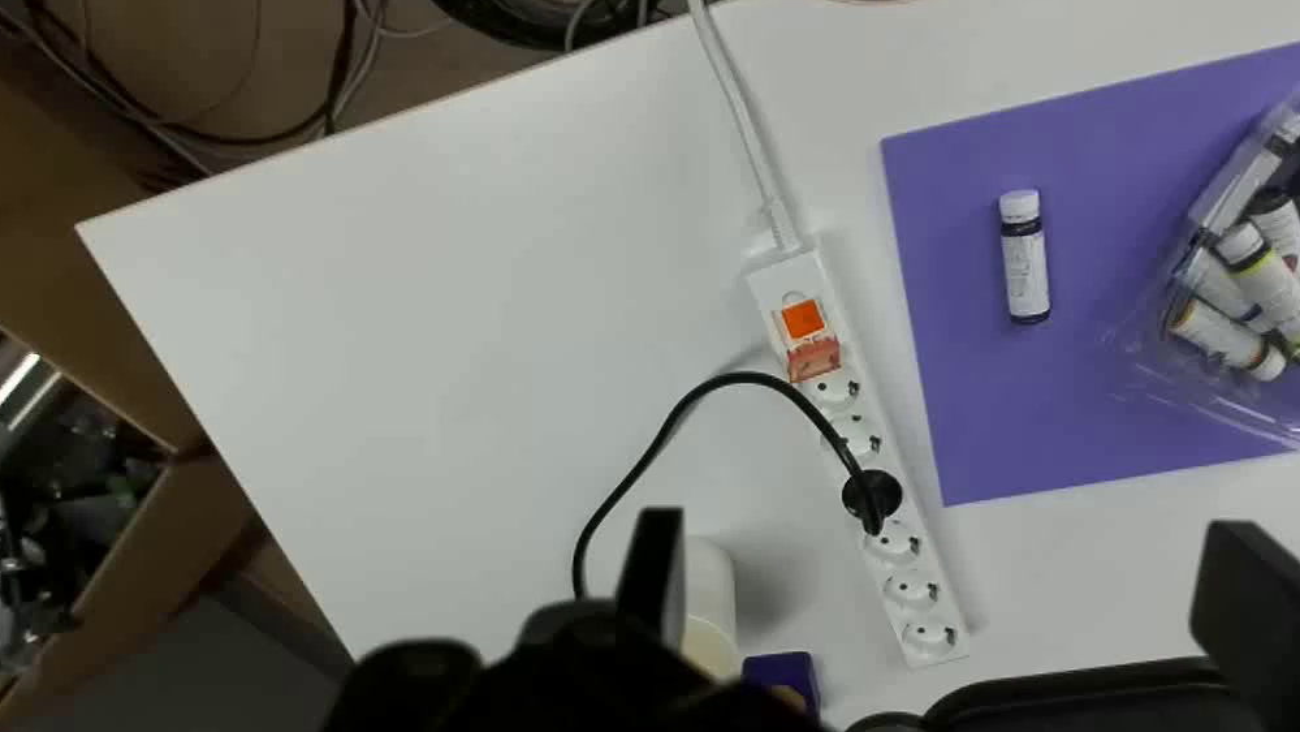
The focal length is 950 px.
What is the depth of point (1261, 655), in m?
0.14
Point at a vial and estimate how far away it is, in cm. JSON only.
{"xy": [1018, 205], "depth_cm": 55.3}
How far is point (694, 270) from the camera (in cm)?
60.6
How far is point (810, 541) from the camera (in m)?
0.70
